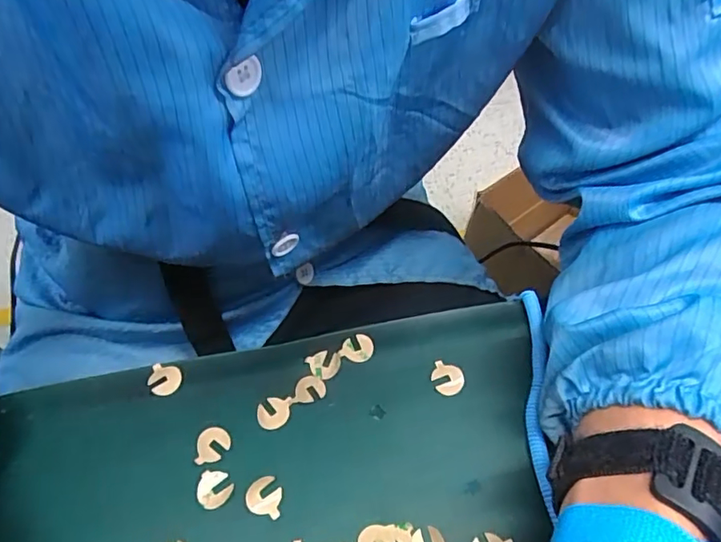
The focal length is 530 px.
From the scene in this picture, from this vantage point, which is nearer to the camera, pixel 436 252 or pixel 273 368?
pixel 273 368

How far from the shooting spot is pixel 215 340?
46.0 cm

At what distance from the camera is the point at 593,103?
0.285m

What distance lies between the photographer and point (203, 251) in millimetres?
333

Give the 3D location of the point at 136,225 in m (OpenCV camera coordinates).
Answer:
(-0.131, -0.027, 0.313)

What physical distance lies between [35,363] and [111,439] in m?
0.218

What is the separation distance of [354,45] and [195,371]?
194mm

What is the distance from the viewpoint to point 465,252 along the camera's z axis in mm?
529

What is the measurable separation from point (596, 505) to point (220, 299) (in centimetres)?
32.4

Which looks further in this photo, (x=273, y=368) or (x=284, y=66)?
(x=273, y=368)

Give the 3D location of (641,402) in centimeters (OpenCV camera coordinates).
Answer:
(11.2, 5.2, 21.3)

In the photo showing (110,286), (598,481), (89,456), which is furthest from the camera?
(110,286)

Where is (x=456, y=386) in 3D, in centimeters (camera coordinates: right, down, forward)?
(5.3, 6.4, 29.4)

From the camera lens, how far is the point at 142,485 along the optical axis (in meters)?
0.269

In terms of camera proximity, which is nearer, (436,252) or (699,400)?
(699,400)

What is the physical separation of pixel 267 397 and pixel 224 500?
56 mm

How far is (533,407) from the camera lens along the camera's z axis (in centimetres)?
28.1

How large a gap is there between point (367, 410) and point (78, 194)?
198mm

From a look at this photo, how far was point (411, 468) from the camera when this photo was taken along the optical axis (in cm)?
27.4

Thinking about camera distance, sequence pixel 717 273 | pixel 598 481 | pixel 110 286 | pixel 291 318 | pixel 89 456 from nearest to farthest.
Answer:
pixel 598 481, pixel 717 273, pixel 89 456, pixel 110 286, pixel 291 318

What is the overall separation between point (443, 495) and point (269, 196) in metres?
0.180

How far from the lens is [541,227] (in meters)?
0.988

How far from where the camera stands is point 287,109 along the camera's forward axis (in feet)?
0.858
